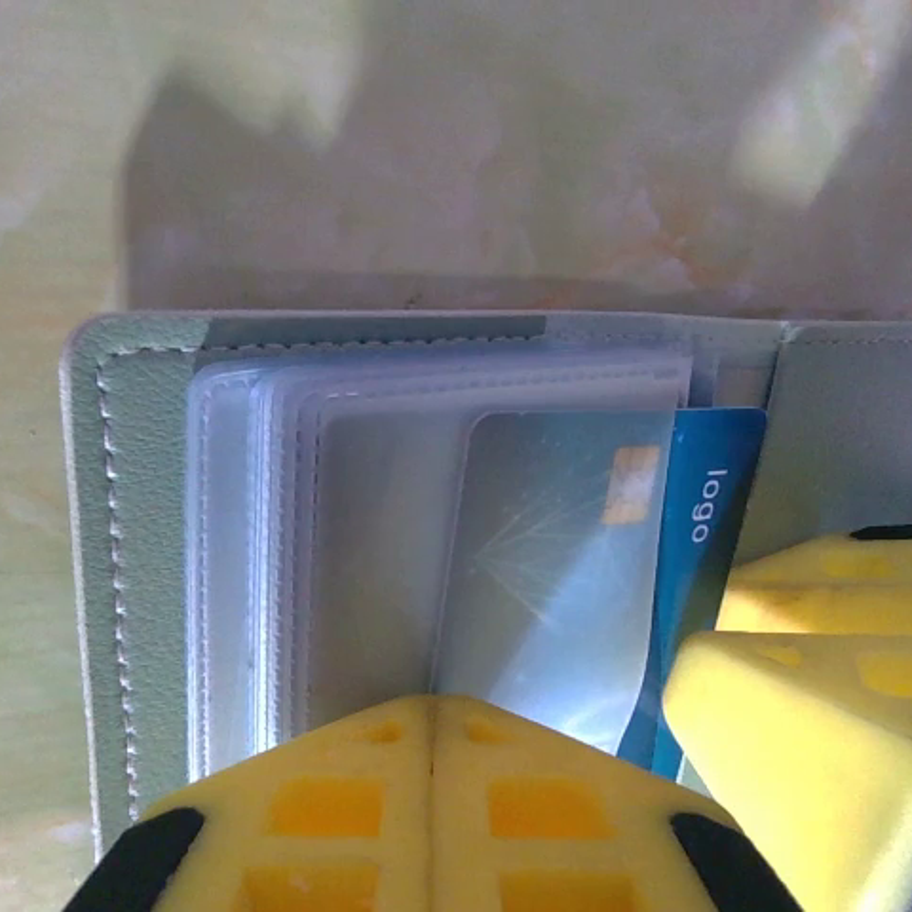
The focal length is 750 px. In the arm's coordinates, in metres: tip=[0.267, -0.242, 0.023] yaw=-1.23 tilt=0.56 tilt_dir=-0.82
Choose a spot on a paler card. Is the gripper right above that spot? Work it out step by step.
Paler card: at (548, 561)
Where the gripper would land: (432, 688)
Gap right in the picture ~ 0.015 m
Gap up in the picture ~ 0.016 m
Picture right, in the arm's axes = (cos(yaw), sin(yaw)) = (cos(-1.23), sin(-1.23)) = (0.334, -0.942)
Picture up, in the arm's axes = (-sin(yaw), cos(yaw)) = (0.942, 0.334)
Move = gap right * picture right + gap up * picture up = 0.015 * (0.334, -0.942) + 0.016 * (0.942, 0.334) = (0.020, -0.009) m
Goal = tip + move = (0.267, -0.242) + (0.020, -0.009) = (0.287, -0.251) m
Distance to move = sqrt(0.020**2 + (-0.009)**2) = 0.022 m
Lined up (within 0.02 m)? 0.022 >= 0.02, so no
